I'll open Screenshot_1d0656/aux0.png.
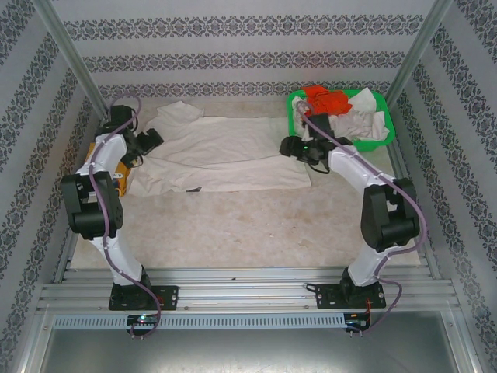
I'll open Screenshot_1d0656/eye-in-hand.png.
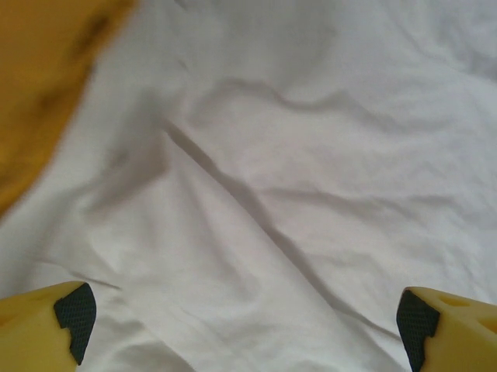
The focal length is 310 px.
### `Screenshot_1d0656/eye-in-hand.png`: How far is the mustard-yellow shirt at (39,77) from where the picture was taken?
That's 13.7cm.

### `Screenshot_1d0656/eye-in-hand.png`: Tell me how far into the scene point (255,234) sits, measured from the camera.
19.9cm from the camera.

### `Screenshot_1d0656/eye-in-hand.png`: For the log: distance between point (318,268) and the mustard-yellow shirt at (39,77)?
roughly 19.8cm

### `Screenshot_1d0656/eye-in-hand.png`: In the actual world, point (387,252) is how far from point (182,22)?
It comes to 21.4cm.

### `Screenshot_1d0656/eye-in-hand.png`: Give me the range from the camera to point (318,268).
I'd estimate 21.6cm.

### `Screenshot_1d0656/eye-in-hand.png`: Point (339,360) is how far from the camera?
22.9cm or so.

